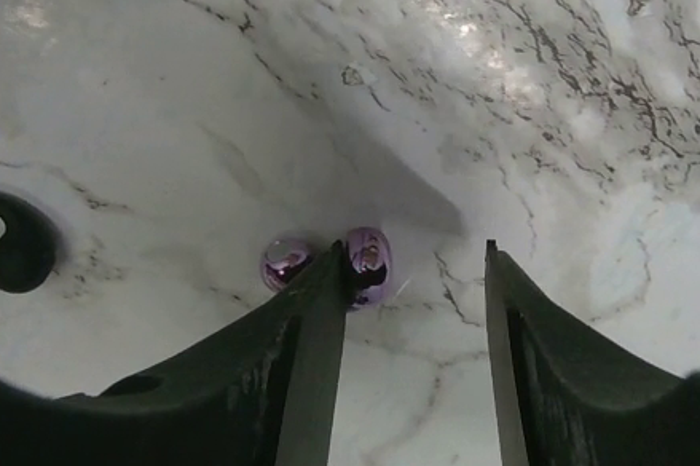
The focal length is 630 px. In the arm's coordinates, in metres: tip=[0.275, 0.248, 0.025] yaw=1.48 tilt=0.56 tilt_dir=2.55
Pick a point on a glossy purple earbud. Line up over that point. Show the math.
Glossy purple earbud: at (369, 254)
Where the gripper would land: (404, 246)
Offset right in the picture ≈ -0.010 m
Offset up in the picture ≈ 0.003 m
Picture right, in the arm's axes = (cos(yaw), sin(yaw)) = (cos(1.48), sin(1.48)) = (0.091, 0.996)
Picture up, in the arm's axes = (-sin(yaw), cos(yaw)) = (-0.996, 0.091)
Move = offset right × picture right + offset up × picture up = -0.010 × (0.091, 0.996) + 0.003 × (-0.996, 0.091) = (-0.004, -0.010) m
New position = tip + move = (0.275, 0.248) + (-0.004, -0.010) = (0.271, 0.238) m
Distance to move = √((-0.004)² + (-0.010)²) = 0.011 m
Lined up before moving (within 0.02 m)? 0.011 < 0.02, so yes
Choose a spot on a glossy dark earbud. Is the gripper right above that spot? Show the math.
Glossy dark earbud: at (23, 257)
Where the gripper would land: (404, 246)
Offset right in the picture ≈ -0.081 m
Offset up in the picture ≈ 0.015 m
Picture right, in the arm's axes = (cos(yaw), sin(yaw)) = (cos(1.48), sin(1.48)) = (0.091, 0.996)
Picture up, in the arm's axes = (-sin(yaw), cos(yaw)) = (-0.996, 0.091)
Move = offset right × picture right + offset up × picture up = -0.081 × (0.091, 0.996) + 0.015 × (-0.996, 0.091) = (-0.022, -0.079) m
New position = tip + move = (0.275, 0.248) + (-0.022, -0.079) = (0.253, 0.169) m
Distance to move = √((-0.022)² + (-0.079)²) = 0.082 m
Lined up (within 0.02 m)? 0.082 ≥ 0.02, so no
